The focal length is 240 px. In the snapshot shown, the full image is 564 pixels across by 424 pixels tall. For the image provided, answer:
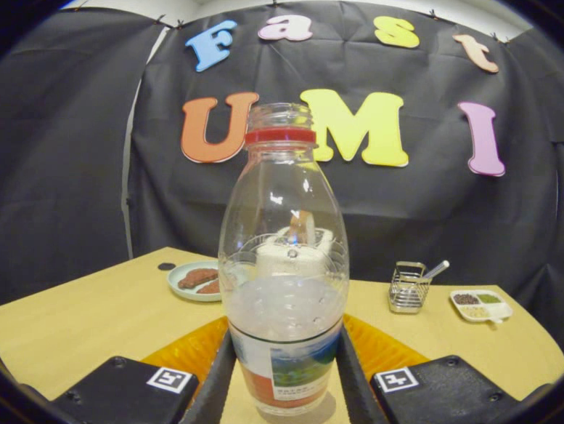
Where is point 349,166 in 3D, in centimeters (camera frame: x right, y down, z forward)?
(20.3, -15.8, 68.9)

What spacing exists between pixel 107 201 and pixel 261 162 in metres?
1.080

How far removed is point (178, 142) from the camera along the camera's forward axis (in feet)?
2.883

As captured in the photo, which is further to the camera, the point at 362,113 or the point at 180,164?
the point at 180,164

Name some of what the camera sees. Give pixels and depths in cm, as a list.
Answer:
- bottle (284, 268): 9.0 cm

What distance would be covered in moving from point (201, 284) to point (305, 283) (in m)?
0.520

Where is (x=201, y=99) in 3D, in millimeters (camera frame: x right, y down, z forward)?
(-334, -541, 847)

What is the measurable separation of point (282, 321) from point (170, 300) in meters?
0.487

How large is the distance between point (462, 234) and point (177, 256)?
3.055 ft

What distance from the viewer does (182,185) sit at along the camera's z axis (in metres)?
0.853

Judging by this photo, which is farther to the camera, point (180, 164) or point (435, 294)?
point (180, 164)

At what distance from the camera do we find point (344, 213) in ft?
2.240

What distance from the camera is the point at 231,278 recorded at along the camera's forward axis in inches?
3.82

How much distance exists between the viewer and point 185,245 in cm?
86.6

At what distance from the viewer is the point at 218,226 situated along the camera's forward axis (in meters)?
0.815

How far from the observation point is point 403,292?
0.437m

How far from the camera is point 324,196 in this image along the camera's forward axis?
0.099 m

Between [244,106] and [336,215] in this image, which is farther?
[244,106]
